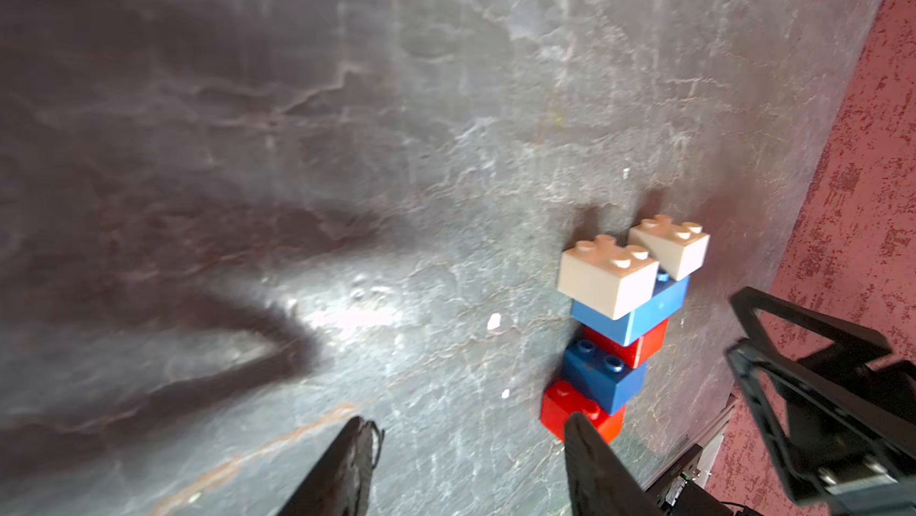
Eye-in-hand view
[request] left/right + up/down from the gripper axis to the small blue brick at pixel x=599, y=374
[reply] right 6.7 cm / down 5.9 cm
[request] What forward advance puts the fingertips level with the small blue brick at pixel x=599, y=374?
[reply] 7.3 cm
